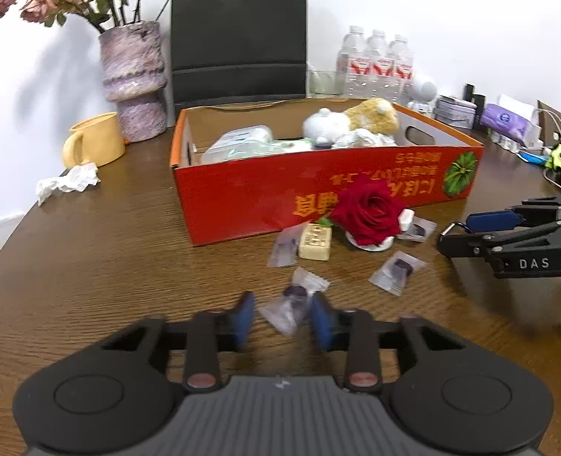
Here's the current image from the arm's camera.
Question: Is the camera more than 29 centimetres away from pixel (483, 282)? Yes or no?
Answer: No

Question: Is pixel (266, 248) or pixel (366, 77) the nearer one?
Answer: Pixel (266, 248)

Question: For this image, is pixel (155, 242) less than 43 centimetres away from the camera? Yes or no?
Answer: Yes

